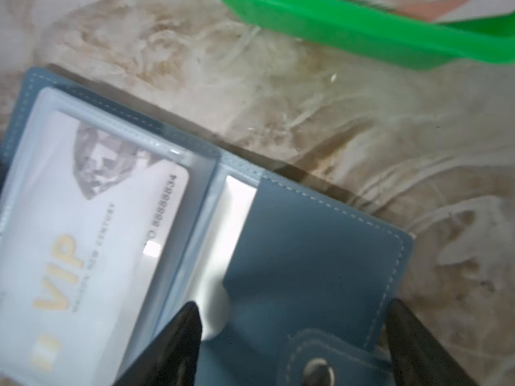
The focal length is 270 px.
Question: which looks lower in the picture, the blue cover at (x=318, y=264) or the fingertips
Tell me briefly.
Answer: In the picture, the fingertips appear lower than the blue cover at (x=318, y=264).

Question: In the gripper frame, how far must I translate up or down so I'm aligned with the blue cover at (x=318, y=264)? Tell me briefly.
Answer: About 0.017 metres up.

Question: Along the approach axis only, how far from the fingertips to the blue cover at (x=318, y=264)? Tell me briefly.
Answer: Roughly 0.006 metres ahead of the tips.

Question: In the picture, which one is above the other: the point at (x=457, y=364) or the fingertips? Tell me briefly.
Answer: In the picture, the fingertips are above the point at (x=457, y=364).

